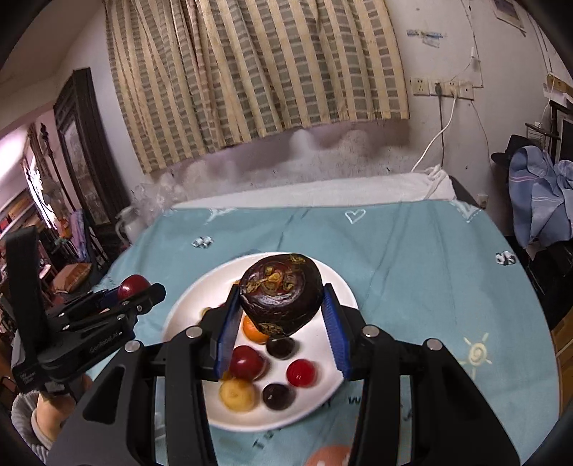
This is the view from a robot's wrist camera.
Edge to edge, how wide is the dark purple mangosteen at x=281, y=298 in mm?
44 millimeters
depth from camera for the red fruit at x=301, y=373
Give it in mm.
182 millimeters
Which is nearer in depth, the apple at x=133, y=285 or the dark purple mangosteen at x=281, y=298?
the dark purple mangosteen
